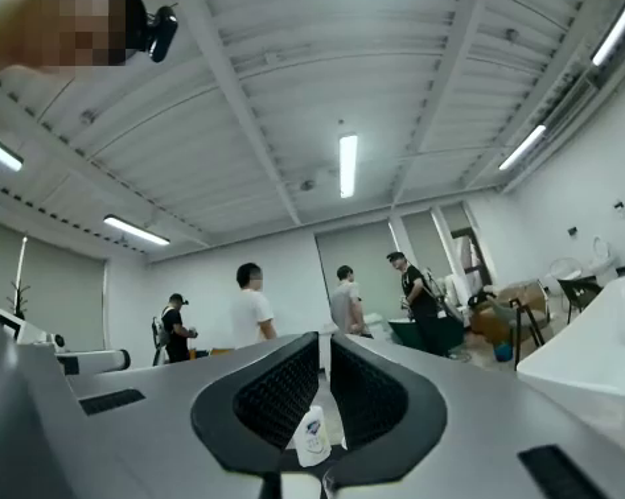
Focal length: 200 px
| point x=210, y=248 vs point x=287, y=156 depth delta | 5.7 feet. |
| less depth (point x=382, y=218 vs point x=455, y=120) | Point x=455, y=120. |
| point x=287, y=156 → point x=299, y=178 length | 1.1 feet. |
